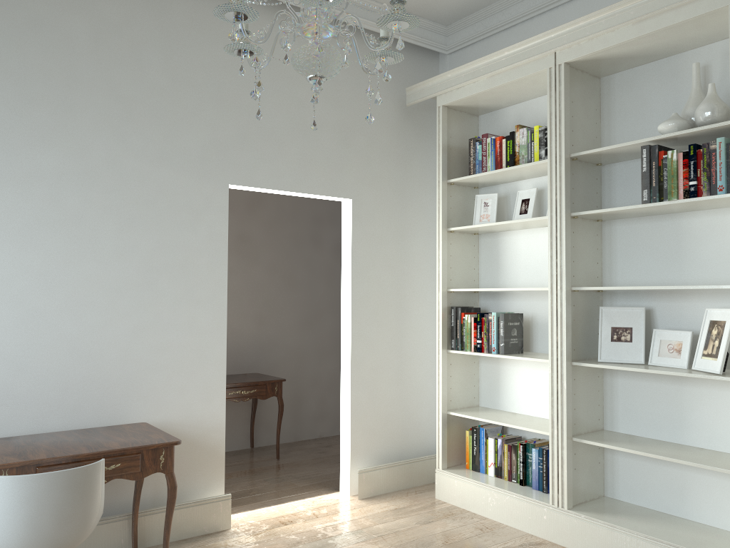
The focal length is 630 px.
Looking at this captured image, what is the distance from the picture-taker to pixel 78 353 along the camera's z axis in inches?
128

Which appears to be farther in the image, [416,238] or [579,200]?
[416,238]

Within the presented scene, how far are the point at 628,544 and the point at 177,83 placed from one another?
3416 mm

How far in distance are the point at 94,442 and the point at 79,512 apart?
629mm

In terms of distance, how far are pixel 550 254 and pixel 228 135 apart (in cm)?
201

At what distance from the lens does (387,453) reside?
4439 mm

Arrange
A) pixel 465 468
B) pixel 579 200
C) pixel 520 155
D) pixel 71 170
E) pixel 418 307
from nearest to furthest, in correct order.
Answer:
pixel 71 170
pixel 579 200
pixel 520 155
pixel 465 468
pixel 418 307

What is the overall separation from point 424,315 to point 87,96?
8.68 ft

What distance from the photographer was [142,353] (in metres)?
3.46

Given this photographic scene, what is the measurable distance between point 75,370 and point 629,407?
2988 mm

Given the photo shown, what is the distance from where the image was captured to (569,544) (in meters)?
3.36

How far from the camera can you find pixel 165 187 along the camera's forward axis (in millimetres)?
3556

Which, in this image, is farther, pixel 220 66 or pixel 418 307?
pixel 418 307

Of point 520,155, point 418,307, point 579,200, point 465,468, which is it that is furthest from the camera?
point 418,307

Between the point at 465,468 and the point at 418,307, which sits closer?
the point at 465,468

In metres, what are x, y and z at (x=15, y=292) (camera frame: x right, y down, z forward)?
(-1.71, 0.09, 3.10)

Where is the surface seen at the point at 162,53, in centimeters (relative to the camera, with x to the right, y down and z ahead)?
(-114, -124, 357)

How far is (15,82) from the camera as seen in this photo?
3.12 m

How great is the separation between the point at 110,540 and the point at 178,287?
1.36 meters

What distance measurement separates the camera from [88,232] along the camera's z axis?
10.8ft

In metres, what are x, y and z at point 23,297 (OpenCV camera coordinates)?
(-1.68, 0.11, 3.12)

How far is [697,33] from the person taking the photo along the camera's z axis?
3.10 m

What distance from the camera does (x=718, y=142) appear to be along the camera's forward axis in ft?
9.41
